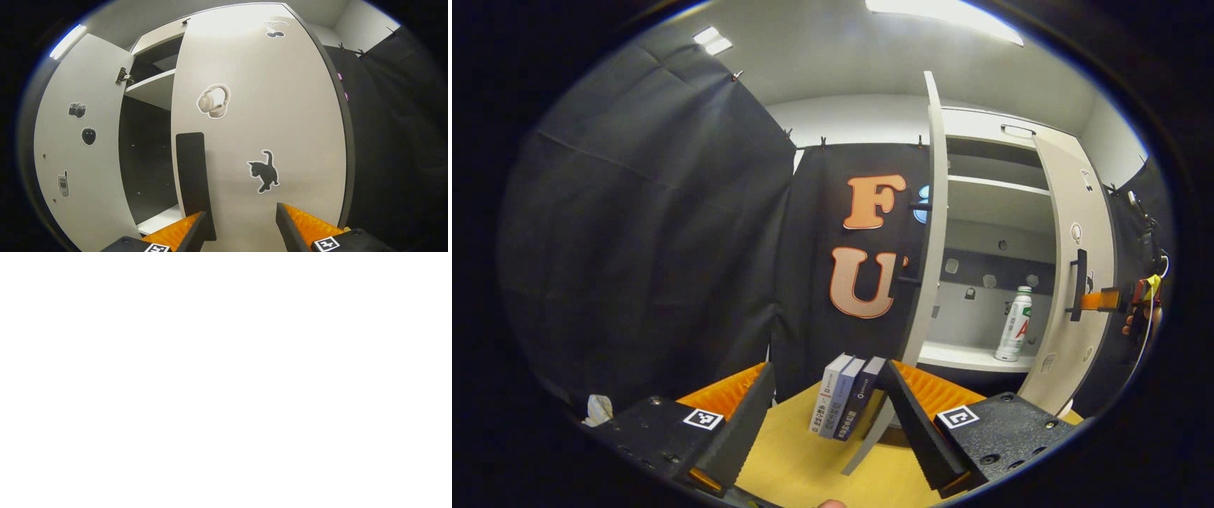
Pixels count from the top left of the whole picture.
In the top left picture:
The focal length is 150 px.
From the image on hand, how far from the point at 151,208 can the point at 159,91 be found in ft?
1.417

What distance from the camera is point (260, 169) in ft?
0.658

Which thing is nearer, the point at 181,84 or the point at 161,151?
the point at 181,84

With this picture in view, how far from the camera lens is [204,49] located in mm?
266

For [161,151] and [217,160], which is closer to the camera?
[217,160]

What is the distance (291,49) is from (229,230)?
0.388 meters

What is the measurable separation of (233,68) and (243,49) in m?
0.053

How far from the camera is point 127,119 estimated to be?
0.372m

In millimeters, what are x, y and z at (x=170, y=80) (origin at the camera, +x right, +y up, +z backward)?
(-134, 132, -342)

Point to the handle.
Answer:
(192,179)

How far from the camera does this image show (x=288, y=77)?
21.9cm

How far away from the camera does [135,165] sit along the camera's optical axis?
37.7cm

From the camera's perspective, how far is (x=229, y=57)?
249 mm

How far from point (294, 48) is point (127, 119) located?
46.2cm

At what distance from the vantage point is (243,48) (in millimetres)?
248

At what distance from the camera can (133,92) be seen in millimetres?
365

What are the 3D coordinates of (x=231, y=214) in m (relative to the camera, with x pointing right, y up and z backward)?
(0.009, -0.159, -0.195)

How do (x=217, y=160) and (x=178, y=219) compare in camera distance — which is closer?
(x=217, y=160)
